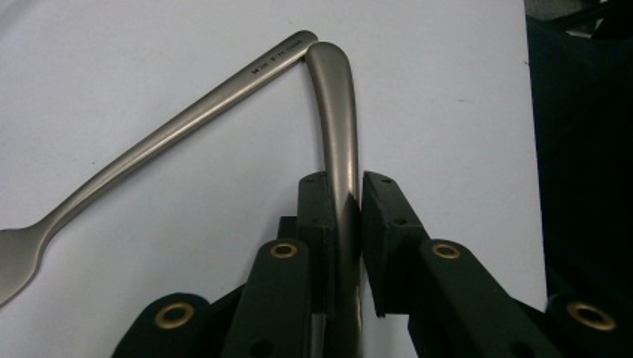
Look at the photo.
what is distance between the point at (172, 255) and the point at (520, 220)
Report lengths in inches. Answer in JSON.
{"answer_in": 4.9}
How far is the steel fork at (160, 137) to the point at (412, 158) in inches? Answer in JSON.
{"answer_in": 3.8}
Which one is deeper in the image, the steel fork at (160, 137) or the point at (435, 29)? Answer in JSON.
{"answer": "point at (435, 29)"}
